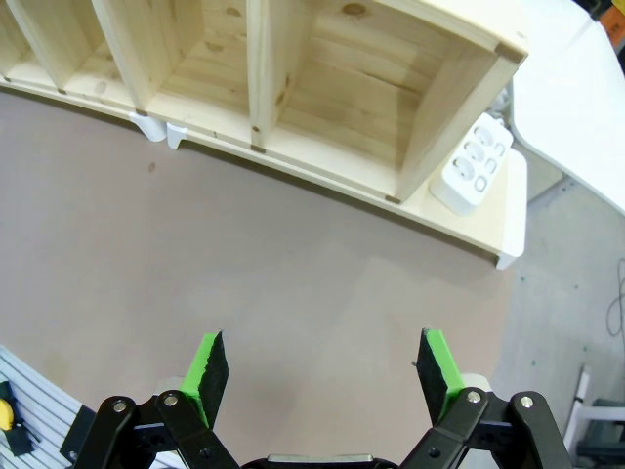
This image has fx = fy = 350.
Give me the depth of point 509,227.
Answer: 47.7 cm
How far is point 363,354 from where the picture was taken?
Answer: 44.9 cm
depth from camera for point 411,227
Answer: 51.3 cm
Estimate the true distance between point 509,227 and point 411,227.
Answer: 15.4 cm
